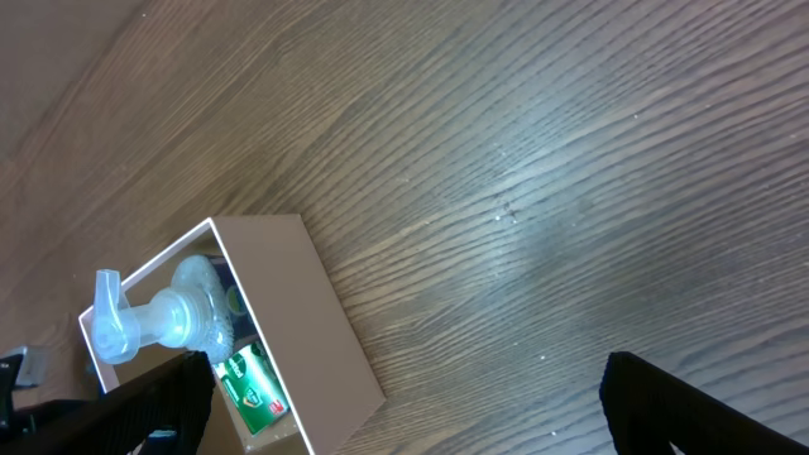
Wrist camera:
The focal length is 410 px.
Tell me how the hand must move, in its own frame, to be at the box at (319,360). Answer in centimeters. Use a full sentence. The TCP reaches the box at (319,360) after a tool-frame translation of 6.3 centimetres to the left, 15.0 centimetres down and 16.7 centimetres forward.
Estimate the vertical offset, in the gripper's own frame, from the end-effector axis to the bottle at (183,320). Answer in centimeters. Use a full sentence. The gripper's vertical error to the bottle at (183,320), expressed in its own frame, is 10.3 centimetres down.
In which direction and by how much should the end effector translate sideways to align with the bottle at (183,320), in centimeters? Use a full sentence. The lateral offset of the bottle at (183,320) from the gripper fingertips is 14.9 centimetres to the left.
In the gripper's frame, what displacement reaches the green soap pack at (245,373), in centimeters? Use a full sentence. Measured from the fingertips in the gripper frame, the green soap pack at (245,373) lies 14.9 centimetres to the left, 21.7 centimetres down and 22.2 centimetres forward.
